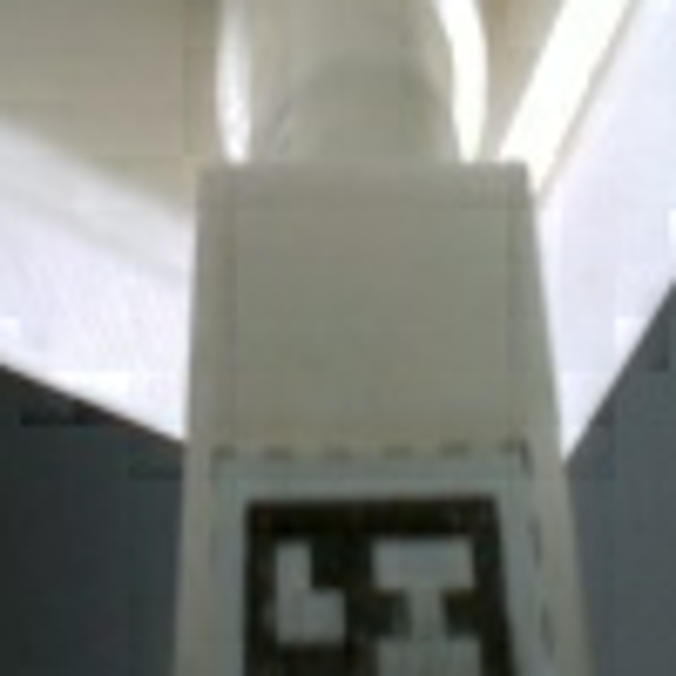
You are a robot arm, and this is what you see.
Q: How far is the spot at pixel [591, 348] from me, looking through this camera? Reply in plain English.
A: Looks like 0.144 metres.
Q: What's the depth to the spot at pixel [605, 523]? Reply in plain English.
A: 0.208 metres from the camera.
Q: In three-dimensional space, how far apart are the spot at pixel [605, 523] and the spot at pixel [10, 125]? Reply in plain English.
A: They're about 0.127 metres apart.
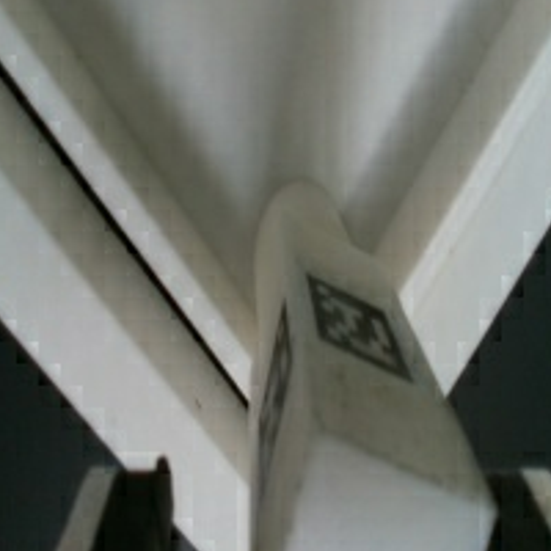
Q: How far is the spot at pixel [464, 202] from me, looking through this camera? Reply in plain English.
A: Looks like 0.128 metres.
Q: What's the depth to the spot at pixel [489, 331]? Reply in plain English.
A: 0.170 metres from the camera.
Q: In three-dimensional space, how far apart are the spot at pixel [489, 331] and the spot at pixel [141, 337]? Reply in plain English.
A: They're about 0.130 metres apart.
